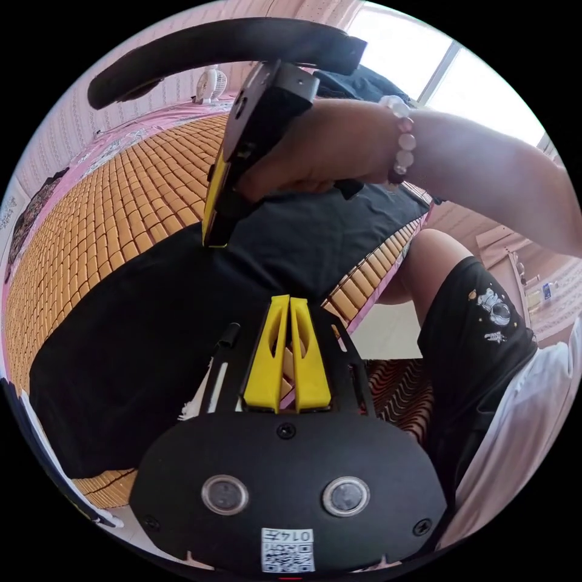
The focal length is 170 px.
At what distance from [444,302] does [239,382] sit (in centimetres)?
33.2

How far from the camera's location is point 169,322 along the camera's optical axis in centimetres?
15.2

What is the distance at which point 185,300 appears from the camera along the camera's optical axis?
0.165 metres

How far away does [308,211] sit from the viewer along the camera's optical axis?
25.7 cm

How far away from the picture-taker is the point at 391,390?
30.8 centimetres

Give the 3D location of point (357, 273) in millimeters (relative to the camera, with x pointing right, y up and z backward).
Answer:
(95, 36, -242)

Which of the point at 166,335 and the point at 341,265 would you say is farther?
the point at 341,265

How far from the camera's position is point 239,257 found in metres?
0.200

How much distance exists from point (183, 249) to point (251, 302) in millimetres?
118

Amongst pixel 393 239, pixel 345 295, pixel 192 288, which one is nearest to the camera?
pixel 192 288

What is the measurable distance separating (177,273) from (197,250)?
39 millimetres

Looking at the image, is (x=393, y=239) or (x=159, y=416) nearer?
(x=159, y=416)

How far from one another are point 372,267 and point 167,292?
0.945 feet

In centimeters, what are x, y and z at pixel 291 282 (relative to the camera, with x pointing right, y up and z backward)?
(-0.3, 1.8, -20.6)

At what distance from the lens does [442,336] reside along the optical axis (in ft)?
0.717

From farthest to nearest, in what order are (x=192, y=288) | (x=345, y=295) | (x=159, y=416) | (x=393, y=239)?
1. (x=393, y=239)
2. (x=345, y=295)
3. (x=192, y=288)
4. (x=159, y=416)

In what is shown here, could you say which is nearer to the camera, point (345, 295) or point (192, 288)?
point (192, 288)

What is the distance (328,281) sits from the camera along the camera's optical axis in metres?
0.221

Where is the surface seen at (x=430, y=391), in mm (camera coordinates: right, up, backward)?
(249, -172, -223)

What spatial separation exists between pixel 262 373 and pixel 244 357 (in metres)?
0.012

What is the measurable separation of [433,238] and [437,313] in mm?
192

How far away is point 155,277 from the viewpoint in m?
0.164

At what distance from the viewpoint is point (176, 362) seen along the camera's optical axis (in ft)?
0.457
